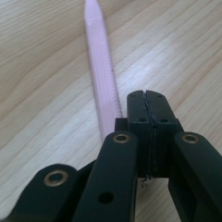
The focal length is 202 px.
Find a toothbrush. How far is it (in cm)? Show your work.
Location: (101, 79)
Edges: (91, 70), (112, 67)
Size in pixels = √((112 - 91)² + (70 - 67)²) = 21 px
True size ≈ 1.3 cm
Depth = focal length × true size / size in pixels = 202 × 1.3 / 21 = 12.5 cm
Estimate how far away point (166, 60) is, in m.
0.131
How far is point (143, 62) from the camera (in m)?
0.128
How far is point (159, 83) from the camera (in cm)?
12.4
